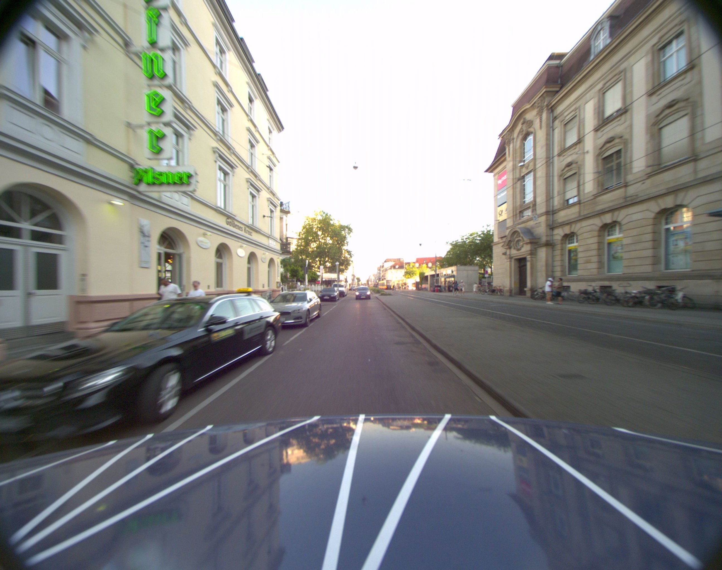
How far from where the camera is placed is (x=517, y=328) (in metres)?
8.98

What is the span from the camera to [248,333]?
5.21 m

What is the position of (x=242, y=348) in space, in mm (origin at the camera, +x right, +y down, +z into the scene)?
(-2267, 1211, 4846)

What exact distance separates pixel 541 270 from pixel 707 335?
55.4 feet

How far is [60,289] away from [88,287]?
52cm

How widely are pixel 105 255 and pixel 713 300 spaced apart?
2428 cm

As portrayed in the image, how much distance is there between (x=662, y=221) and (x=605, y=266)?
408cm

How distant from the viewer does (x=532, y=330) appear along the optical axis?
8490mm

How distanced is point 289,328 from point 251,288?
991 centimetres

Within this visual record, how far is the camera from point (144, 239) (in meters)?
8.58

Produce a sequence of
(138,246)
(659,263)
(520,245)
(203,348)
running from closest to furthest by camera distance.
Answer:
(203,348) → (138,246) → (659,263) → (520,245)

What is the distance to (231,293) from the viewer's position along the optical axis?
1425 cm

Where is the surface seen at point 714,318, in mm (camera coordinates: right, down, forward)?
(14300, 1358, 10132)

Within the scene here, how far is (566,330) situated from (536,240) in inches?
707

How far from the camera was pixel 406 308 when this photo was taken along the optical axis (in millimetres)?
16243

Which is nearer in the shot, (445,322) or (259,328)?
(259,328)

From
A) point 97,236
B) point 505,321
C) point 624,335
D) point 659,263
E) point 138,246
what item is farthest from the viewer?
point 659,263

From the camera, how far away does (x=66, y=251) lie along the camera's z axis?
6.61 m

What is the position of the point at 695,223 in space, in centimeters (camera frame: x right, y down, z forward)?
(1689, -309, 1271)

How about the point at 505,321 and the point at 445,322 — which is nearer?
the point at 445,322

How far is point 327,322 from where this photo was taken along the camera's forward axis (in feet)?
38.7

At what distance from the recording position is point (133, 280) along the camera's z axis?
322 inches

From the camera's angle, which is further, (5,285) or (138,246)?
(138,246)
